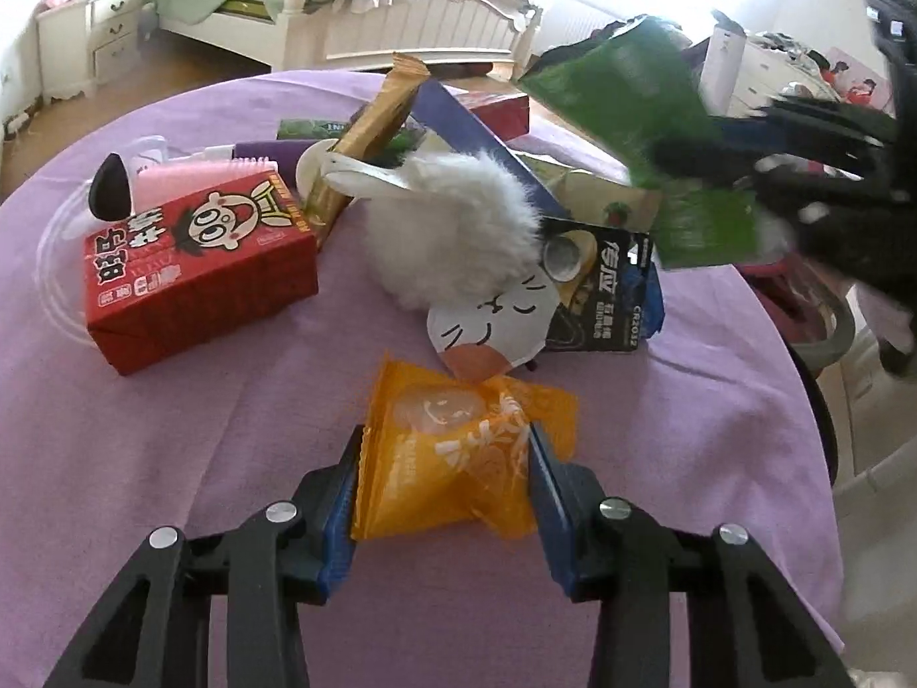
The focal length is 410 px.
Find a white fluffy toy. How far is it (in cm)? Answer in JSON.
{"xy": [451, 229], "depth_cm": 14.3}
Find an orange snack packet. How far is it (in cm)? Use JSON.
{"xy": [458, 442], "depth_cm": 10.4}
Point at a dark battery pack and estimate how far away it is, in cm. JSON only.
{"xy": [604, 302], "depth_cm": 17.2}
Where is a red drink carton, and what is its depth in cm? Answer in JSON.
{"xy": [193, 276], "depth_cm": 11.1}
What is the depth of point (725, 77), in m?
0.560
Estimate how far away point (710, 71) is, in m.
0.578
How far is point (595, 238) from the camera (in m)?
0.163
